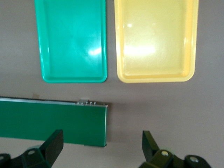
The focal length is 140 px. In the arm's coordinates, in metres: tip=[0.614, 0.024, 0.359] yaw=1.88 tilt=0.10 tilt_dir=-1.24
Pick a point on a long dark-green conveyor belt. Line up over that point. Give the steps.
Long dark-green conveyor belt: at (53, 123)
Going straight down, the gripper lands at: (118, 89)
Gap right in the picture: about -0.236 m
Gap up in the picture: about -0.121 m
Picture right, in the arm's axes = (cos(yaw), sin(yaw)) = (cos(1.88), sin(1.88)) = (-0.304, 0.953)
Picture up, in the arm's axes = (-sin(yaw), cos(yaw)) = (-0.953, -0.304)
Move = gap right * picture right + gap up * picture up = -0.236 * (-0.304, 0.953) + (-0.121) * (-0.953, -0.304) = (0.187, -0.188) m
New position = tip + move = (0.614, 0.024) + (0.187, -0.188) = (0.801, -0.164) m
Distance to move = sqrt(0.187^2 + (-0.188)^2) = 0.265 m
Lined up before moving (within 0.02 m)? 0.265 >= 0.02, so no
